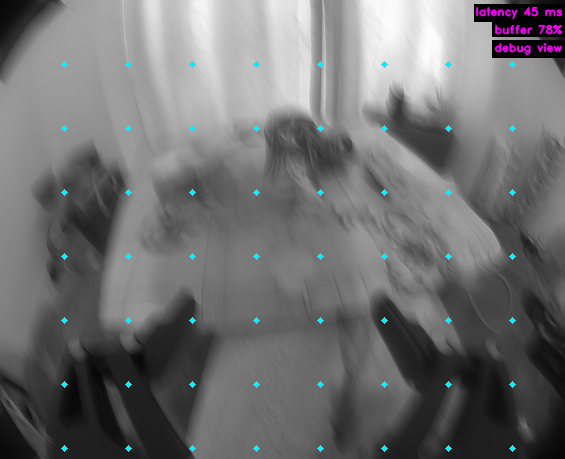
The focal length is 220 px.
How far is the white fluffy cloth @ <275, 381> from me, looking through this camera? 162 mm.
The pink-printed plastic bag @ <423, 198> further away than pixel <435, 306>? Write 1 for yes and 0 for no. 1
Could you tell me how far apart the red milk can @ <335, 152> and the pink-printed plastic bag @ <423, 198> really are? 157 mm.
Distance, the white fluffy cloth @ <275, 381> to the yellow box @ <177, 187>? 307 mm.
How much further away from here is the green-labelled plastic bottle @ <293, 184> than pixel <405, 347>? 129 mm.
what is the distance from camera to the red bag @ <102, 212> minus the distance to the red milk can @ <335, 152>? 469 mm.
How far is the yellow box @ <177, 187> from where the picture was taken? 317 mm.
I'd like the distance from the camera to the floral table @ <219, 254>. 240 mm.
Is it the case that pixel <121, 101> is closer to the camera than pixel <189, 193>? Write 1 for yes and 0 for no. 0
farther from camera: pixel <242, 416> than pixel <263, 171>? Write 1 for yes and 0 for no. 0
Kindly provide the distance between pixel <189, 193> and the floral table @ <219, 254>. 154 mm.
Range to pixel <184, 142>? 522 mm.
